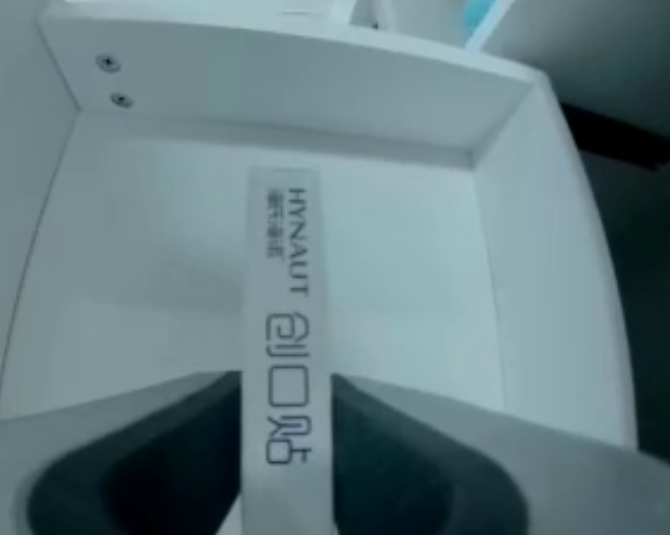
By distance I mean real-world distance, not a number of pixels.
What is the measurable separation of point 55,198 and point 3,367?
0.327 ft

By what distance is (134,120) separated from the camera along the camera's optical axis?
195 millimetres

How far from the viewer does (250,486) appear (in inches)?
3.80

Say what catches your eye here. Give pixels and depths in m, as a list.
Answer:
- open drawer (279, 103): 0.205 m

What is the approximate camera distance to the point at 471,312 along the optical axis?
237 mm

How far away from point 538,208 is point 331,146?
0.138 meters

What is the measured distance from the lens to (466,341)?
9.08 inches

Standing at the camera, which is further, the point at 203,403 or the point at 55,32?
the point at 55,32

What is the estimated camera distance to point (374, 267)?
22.3cm

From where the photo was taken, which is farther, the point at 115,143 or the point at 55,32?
the point at 115,143

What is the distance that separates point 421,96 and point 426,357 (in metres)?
0.161

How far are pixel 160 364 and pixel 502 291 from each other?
212 mm

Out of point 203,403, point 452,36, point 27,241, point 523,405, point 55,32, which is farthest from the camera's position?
point 452,36

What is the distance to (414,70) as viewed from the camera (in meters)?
0.188

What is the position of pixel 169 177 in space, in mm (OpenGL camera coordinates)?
(-99, 52, -195)

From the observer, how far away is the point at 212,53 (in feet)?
0.528

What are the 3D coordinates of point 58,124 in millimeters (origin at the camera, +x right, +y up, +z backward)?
(-165, 79, -165)

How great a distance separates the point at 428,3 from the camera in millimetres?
539
